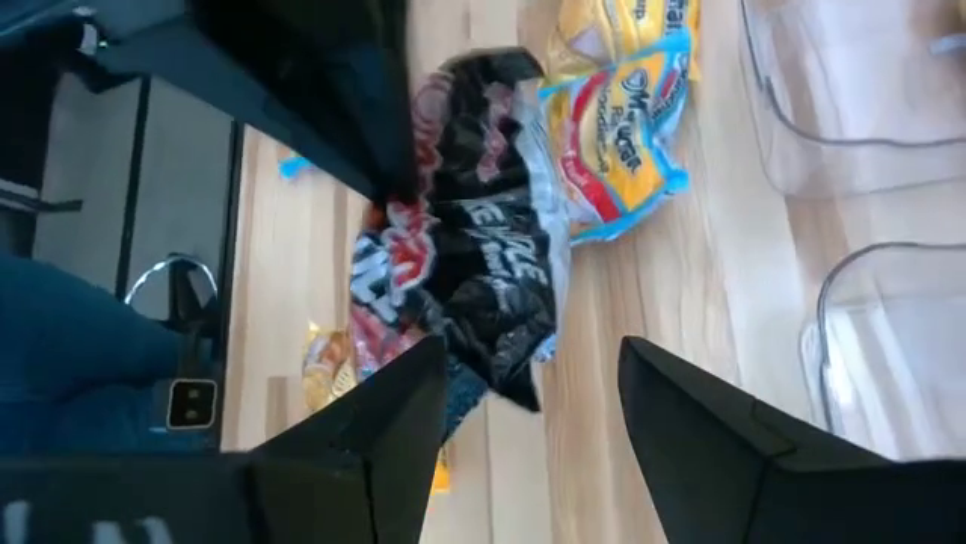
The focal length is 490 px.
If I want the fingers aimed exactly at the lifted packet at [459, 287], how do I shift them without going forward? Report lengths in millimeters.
Left: 19 millimetres, then up: 8 millimetres.
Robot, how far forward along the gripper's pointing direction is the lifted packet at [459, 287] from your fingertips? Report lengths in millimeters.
Approximately 22 millimetres.
